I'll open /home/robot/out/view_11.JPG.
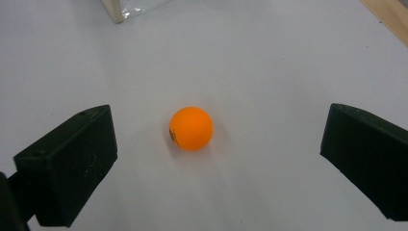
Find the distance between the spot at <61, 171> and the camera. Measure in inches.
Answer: 2.3 in
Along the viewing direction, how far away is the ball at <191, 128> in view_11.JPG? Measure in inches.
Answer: 6.9 in
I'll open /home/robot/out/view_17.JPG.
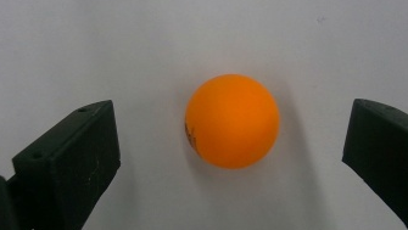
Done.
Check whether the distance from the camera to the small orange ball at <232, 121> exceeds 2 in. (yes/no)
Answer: yes
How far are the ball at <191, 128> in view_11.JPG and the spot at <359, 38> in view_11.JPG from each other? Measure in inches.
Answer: 10.6 in
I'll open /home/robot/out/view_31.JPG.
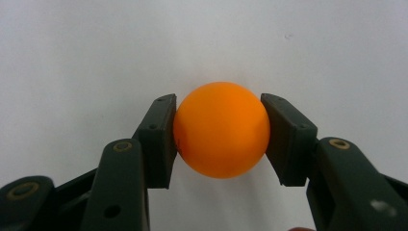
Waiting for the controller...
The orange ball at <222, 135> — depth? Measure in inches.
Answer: 3.0 in
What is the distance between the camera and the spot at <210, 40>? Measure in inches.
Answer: 4.7 in
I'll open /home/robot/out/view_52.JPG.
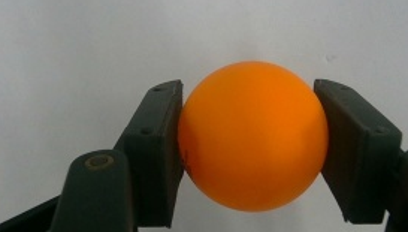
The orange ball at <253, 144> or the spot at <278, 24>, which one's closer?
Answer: the orange ball at <253, 144>
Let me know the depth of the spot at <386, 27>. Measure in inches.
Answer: 5.6 in
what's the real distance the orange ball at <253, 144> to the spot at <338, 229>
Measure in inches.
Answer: 3.9 in
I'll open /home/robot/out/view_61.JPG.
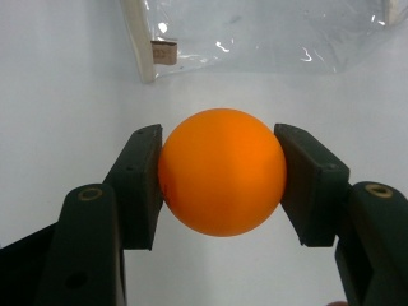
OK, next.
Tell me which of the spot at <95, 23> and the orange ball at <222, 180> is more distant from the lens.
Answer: the spot at <95, 23>
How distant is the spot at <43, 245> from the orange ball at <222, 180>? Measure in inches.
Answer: 1.9 in
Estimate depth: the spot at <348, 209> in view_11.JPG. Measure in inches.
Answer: 7.6 in
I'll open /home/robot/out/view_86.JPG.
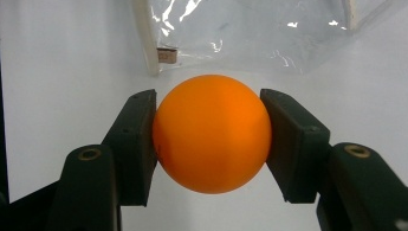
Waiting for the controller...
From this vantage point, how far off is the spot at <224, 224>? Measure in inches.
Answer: 10.3 in
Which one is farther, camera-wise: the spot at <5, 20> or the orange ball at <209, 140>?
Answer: the spot at <5, 20>
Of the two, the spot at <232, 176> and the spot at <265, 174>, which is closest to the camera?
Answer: the spot at <232, 176>
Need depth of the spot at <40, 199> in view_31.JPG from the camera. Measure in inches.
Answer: 2.0 in
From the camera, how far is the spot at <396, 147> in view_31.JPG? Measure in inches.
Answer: 4.8 in
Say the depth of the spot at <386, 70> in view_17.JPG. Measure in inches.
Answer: 5.2 in
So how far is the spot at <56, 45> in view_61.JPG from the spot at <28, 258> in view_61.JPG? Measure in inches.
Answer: 9.1 in
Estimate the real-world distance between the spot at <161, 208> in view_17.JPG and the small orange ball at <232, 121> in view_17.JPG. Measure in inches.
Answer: 2.6 in
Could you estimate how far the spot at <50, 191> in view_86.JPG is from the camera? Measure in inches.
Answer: 2.6 in
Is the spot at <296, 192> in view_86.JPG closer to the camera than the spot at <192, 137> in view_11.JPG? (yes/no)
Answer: yes
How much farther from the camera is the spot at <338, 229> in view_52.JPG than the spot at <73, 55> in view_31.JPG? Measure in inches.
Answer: 1.1 in
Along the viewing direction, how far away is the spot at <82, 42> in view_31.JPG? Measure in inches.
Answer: 4.6 in
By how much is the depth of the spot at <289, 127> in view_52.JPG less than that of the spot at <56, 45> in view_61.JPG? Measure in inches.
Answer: 6.4 in
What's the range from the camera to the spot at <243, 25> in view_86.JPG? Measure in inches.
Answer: 11.3 in
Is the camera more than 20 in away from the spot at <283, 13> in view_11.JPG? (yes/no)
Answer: no
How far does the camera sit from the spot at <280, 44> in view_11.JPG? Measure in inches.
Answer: 10.4 in
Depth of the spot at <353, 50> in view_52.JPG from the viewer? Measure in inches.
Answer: 5.7 in
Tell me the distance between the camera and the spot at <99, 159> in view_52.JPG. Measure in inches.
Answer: 2.9 in
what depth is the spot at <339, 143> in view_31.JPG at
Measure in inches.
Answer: 2.8 in
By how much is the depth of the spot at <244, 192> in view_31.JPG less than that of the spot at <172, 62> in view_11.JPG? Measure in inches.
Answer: 4.7 in
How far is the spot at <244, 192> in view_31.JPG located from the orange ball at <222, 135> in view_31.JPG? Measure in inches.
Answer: 2.4 in
